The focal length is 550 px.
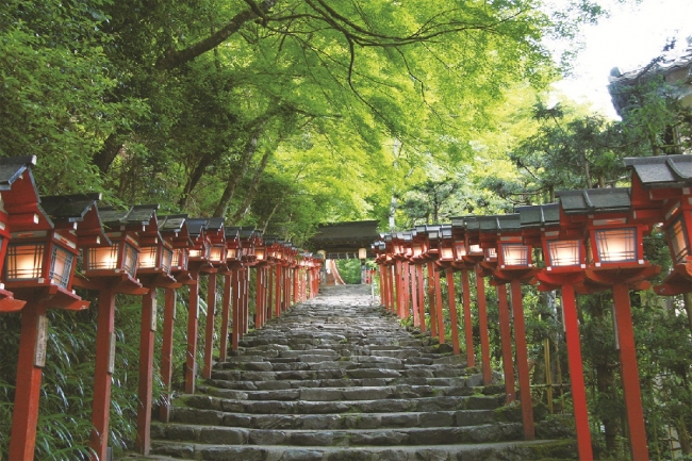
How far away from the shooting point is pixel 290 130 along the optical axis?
15.0 meters

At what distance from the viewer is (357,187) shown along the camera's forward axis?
21.0 meters

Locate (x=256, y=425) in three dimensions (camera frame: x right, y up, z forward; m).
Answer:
(-1.57, -3.39, 9.62)

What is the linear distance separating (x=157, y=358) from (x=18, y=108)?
200 inches

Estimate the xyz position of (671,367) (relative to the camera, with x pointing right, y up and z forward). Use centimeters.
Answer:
(567, -239, 963)

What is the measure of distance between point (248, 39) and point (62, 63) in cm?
557

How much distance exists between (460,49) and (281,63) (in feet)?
15.1

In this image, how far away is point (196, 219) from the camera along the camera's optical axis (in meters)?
10.1

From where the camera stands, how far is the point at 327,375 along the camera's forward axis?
12.0 m

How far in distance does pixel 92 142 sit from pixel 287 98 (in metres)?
6.38

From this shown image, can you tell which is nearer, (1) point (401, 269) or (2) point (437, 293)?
(2) point (437, 293)

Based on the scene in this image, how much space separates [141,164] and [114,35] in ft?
8.74

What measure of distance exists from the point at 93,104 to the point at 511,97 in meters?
17.9

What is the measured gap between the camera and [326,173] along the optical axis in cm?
2202

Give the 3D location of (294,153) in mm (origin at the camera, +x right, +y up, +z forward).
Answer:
(-2011, 2986, 21516)

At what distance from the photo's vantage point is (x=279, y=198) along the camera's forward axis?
22.5 m

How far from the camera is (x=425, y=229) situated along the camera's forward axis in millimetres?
14375

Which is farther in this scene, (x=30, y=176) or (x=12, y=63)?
(x=12, y=63)

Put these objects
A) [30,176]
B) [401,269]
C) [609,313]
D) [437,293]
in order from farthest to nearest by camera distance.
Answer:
[401,269]
[437,293]
[609,313]
[30,176]

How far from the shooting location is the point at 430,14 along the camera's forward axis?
8.44m

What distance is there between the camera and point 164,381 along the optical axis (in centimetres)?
945

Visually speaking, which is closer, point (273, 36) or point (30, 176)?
point (30, 176)

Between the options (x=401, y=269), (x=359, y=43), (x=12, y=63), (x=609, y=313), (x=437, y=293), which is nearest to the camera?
(x=12, y=63)
